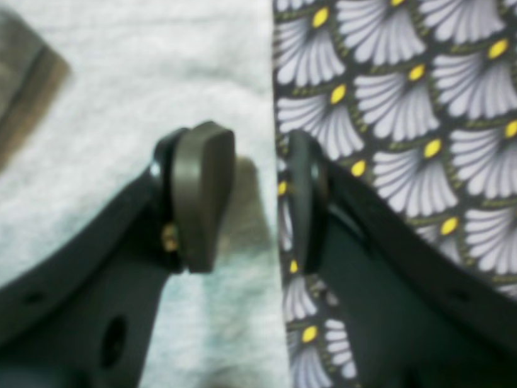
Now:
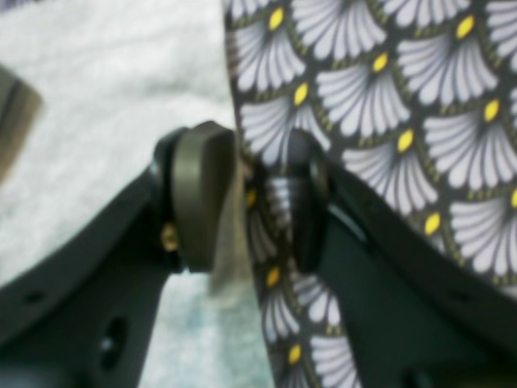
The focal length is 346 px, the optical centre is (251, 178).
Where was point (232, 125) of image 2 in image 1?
[270, 117]
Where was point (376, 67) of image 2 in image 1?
[412, 77]
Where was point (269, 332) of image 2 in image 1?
[286, 318]
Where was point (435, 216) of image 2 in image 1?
[452, 219]
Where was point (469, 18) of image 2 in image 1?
[502, 41]
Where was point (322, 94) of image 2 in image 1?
[359, 97]
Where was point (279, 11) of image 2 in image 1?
[324, 9]
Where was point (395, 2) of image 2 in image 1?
[436, 17]
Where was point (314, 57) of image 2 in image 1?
[354, 60]
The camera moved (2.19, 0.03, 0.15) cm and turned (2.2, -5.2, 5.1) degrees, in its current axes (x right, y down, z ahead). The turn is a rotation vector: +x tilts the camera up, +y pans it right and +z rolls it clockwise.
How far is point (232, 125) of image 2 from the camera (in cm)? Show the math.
In image 1: (270, 117)
Lens distortion: small
Without the rotation = (270, 117) rotated by (-2.2, 5.2, -5.1) degrees = (297, 127)
Disparity in x = 297 - 232 = 65 px
Pixels from centre = 297 - 251 = 46 px
Depth = (focal length * move right - pixels from centre * move ahead) / disparity = (346 * 2.19 - 46 * 0.15) / 65 = (757.74 - 6.9) / 65 = 750.84 / 65 = 11.6 cm
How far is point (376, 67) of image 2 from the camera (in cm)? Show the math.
In image 1: (412, 77)
Lens distortion: small
Without the rotation = (412, 77) rotated by (-2.2, 5.2, -5.1) degrees = (440, 71)
Disparity in x = 440 - 376 = 64 px
Pixels from centre = 440 - 251 = 189 px
Depth = (focal length * move right - pixels from centre * move ahead) / disparity = (346 * 2.19 - 189 * 0.15) / 64 = (757.74 - 28.35) / 64 = 729.39 / 64 = 11.4 cm
